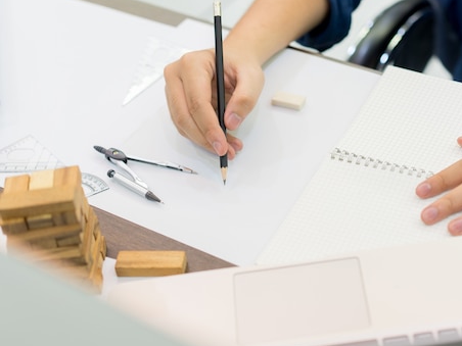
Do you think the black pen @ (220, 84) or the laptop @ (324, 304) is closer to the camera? The laptop
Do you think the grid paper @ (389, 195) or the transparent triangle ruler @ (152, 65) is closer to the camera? The grid paper
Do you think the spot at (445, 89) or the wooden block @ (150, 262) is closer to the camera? The wooden block @ (150, 262)
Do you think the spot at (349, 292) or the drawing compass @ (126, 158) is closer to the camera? The spot at (349, 292)
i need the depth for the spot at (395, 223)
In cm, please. 96.6cm
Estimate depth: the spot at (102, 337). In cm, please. 59.3cm
